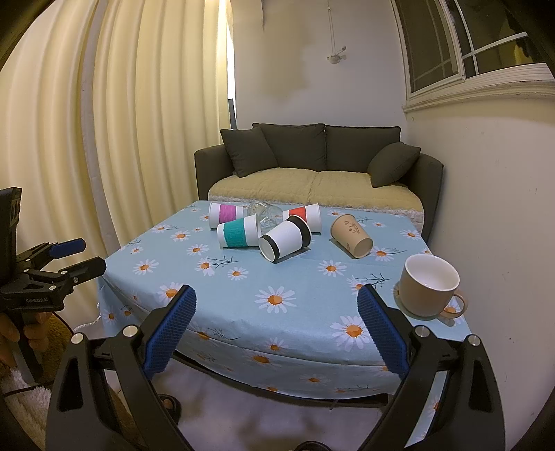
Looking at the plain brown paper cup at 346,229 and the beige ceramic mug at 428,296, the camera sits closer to the beige ceramic mug.
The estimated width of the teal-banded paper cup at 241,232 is 60 millimetres.
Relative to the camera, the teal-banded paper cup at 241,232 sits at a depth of 450 millimetres.
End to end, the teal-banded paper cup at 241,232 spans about 96 millimetres.
